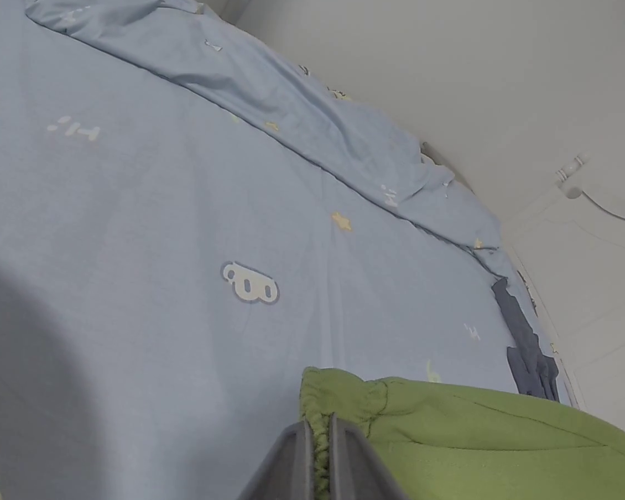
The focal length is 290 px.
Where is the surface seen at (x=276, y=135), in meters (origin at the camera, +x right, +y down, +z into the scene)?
(-0.056, -0.177, 0.428)

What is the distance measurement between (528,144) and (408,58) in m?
0.772

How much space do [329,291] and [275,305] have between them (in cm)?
7.2

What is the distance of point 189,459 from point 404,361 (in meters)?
0.239

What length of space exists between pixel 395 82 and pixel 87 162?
146.9 centimetres

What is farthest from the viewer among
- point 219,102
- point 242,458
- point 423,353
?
point 219,102

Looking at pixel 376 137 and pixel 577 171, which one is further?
pixel 577 171

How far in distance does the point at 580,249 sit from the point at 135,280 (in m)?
1.361

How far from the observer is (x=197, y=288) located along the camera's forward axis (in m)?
0.205

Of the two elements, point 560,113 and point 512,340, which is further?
point 560,113

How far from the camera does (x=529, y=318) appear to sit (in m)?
0.801

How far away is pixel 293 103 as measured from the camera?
45.7cm

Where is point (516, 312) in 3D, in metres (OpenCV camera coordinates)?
(0.539, 0.154, 0.641)

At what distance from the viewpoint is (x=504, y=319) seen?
61.3 centimetres

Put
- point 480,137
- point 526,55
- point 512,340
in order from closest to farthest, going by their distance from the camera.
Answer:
1. point 512,340
2. point 526,55
3. point 480,137

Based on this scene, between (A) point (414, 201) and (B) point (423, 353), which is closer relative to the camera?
(B) point (423, 353)

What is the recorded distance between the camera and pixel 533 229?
1.084 m

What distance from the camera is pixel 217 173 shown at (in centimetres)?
29.9

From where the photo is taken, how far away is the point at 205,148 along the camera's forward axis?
0.313 meters

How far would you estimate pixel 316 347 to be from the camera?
0.776 ft

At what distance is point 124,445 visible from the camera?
0.379ft

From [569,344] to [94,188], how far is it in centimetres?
129.8

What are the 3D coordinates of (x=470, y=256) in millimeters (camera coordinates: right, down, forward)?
(428, 13, 714)
